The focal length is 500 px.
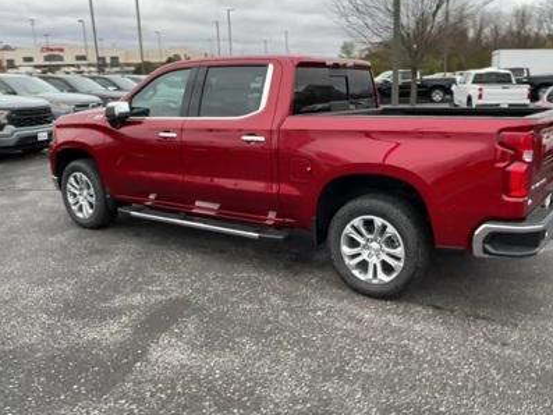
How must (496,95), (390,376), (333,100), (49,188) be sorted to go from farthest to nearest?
(496,95), (49,188), (333,100), (390,376)

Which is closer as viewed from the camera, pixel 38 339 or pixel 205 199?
pixel 38 339

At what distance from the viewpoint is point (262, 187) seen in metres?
4.20

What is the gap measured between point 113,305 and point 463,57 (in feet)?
124

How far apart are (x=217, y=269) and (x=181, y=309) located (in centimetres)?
80

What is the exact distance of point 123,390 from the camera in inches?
111

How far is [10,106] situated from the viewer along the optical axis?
33.8 feet

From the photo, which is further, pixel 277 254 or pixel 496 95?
pixel 496 95

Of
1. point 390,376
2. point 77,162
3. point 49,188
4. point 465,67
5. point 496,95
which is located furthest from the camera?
point 465,67

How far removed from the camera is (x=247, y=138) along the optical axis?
4.18 meters

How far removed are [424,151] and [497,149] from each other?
481 mm

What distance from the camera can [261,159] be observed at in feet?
13.6

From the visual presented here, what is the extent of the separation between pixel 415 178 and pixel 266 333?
1.47 m

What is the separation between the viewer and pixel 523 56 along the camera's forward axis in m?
30.2

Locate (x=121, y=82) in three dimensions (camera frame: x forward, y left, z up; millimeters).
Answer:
(19935, 5996, 4864)

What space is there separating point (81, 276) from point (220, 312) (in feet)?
4.97

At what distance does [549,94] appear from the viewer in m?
9.90

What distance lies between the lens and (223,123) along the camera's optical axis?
14.3ft

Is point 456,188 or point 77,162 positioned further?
point 77,162

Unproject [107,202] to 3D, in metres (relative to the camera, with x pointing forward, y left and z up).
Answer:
(5.58, 1.83, 0.05)

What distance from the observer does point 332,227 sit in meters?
3.93

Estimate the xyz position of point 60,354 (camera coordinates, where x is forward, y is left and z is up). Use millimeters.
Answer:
(3221, 1339, -915)

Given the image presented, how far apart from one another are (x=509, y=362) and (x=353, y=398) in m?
1.01
